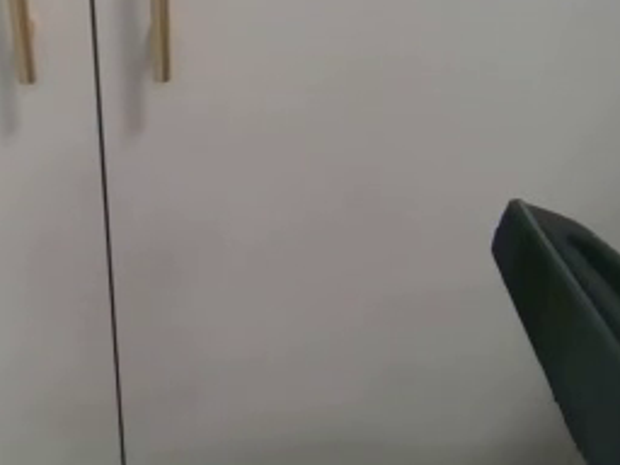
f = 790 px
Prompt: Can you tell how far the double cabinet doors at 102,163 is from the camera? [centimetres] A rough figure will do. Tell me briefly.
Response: 49 centimeters, roughly.

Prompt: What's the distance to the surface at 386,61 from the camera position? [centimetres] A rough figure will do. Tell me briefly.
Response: Estimated at 49 centimeters.

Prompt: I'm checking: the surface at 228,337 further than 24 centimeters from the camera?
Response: Yes.

